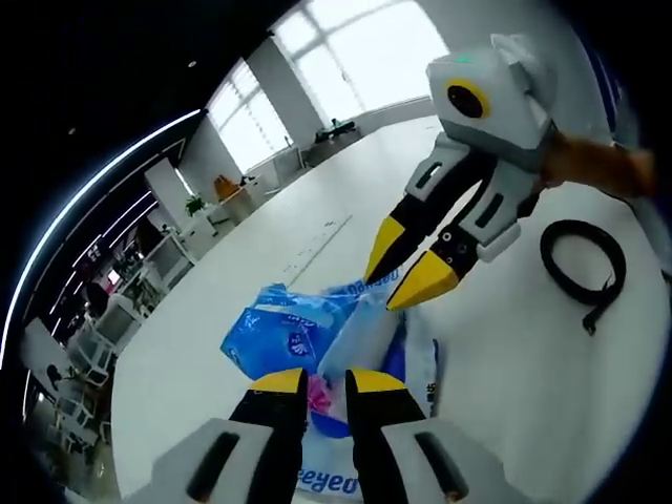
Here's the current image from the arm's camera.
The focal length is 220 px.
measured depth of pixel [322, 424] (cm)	13.7
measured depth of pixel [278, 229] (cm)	56.2
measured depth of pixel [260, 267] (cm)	43.0
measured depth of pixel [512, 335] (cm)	13.1
